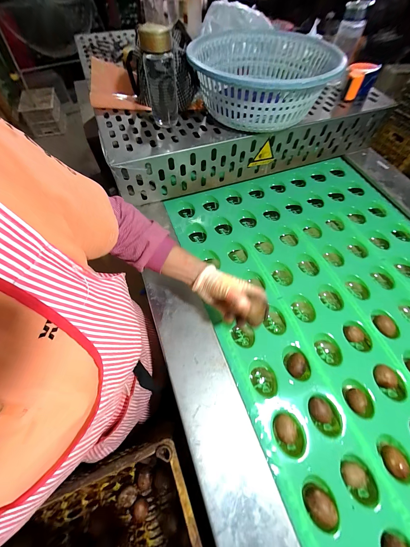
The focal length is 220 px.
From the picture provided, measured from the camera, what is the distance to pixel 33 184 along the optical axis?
16.9 centimetres

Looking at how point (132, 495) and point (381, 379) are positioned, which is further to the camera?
point (132, 495)

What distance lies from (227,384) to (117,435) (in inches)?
8.91

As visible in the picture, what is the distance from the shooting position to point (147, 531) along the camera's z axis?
19.48 inches

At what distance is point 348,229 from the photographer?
0.632 meters

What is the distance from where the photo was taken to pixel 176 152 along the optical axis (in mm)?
543

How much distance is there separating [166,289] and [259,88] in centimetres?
48.0

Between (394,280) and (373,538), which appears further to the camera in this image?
(394,280)

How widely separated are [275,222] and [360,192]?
325 mm

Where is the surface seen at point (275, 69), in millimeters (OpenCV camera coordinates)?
(211, -608, 642)

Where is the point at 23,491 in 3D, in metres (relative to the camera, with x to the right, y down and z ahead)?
(-0.152, 0.182, 0.180)

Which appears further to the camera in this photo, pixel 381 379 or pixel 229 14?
pixel 229 14

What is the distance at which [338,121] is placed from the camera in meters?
0.632

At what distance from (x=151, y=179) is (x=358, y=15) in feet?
2.317

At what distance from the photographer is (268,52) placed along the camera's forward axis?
641 millimetres

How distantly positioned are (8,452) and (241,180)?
0.753m

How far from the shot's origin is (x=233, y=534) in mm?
322

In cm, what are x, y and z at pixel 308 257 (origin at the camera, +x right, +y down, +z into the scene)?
(28.4, -4.3, 59.1)

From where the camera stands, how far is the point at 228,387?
0.418 m

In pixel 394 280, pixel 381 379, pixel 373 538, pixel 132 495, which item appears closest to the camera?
pixel 373 538

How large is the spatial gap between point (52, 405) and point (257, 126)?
669 mm

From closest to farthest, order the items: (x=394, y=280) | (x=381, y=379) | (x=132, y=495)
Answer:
(x=381, y=379) < (x=132, y=495) < (x=394, y=280)

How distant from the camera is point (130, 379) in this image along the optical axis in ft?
1.304
